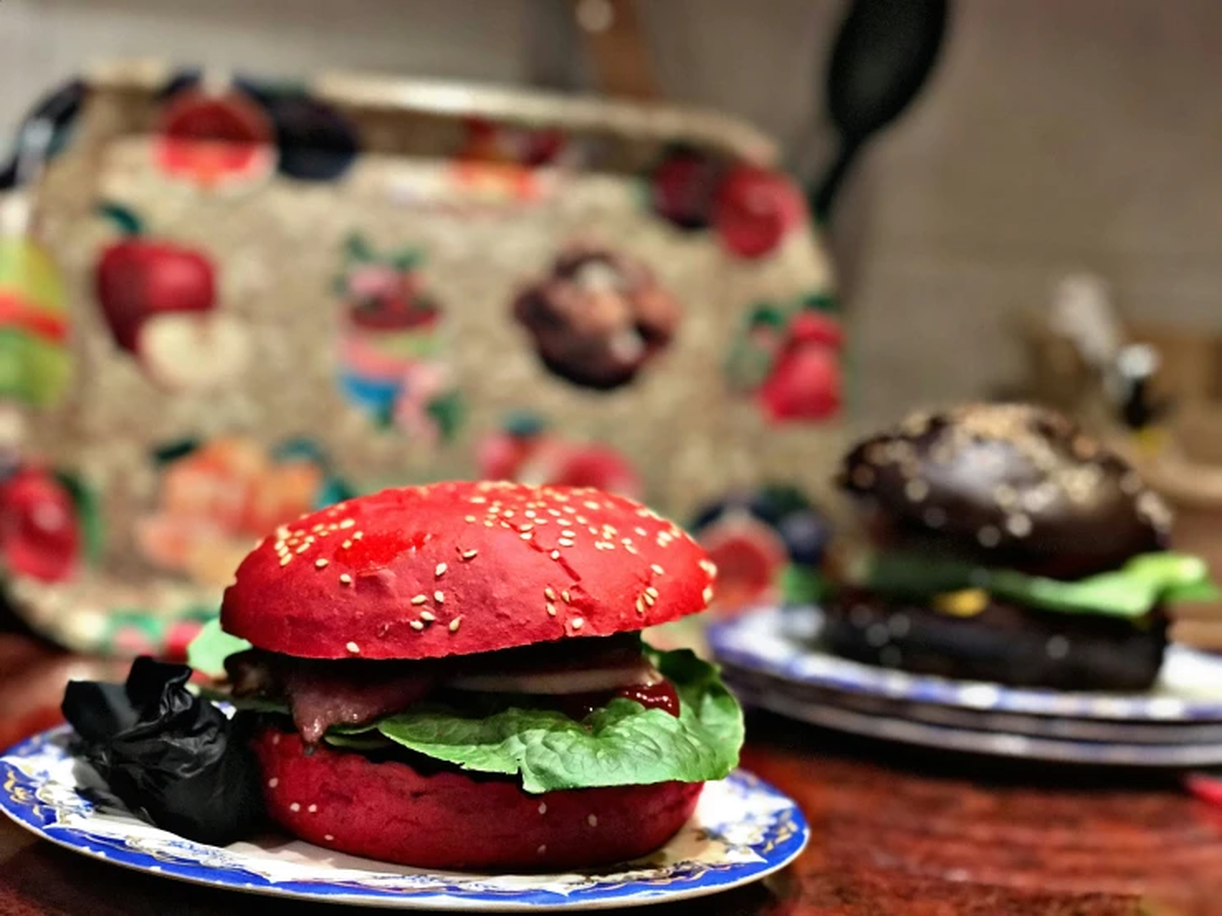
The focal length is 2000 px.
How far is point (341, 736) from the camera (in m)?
0.46
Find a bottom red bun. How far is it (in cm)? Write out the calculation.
Position in the image: (460, 812)
Edges: (265, 792), (675, 832)
Size in the image = √((675 − 265)² + (832 − 792)²) = 412 px
Real size ≈ 9.4 cm
Distance = focal length × real size ÷ size in the image = 2000 × 9.4 ÷ 412 = 45.6 cm
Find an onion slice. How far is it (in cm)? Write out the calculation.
Position in the image: (561, 680)
Edges: (447, 685), (660, 675)
Size in the image = √((660 − 447)² + (685 − 675)²) = 213 px
Real size ≈ 5.1 cm
Distance = focal length × real size ÷ size in the image = 2000 × 5.1 ÷ 213 = 47.9 cm
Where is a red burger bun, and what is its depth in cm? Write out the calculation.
Position in the image: (463, 574)
Edges: (225, 591), (705, 558)
Size in the image = √((705 − 225)² + (591 − 558)²) = 481 px
Real size ≈ 11.2 cm
Distance = focal length × real size ÷ size in the image = 2000 × 11.2 ÷ 481 = 46.6 cm
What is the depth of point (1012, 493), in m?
0.69
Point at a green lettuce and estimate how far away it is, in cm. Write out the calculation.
Position in the image: (551, 731)
Edges: (194, 662), (739, 741)
Size in the image = √((739 − 194)² + (741 − 662)²) = 551 px
Real size ≈ 12.6 cm
Distance = focal length × real size ÷ size in the image = 2000 × 12.6 ÷ 551 = 45.7 cm
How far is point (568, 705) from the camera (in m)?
0.47
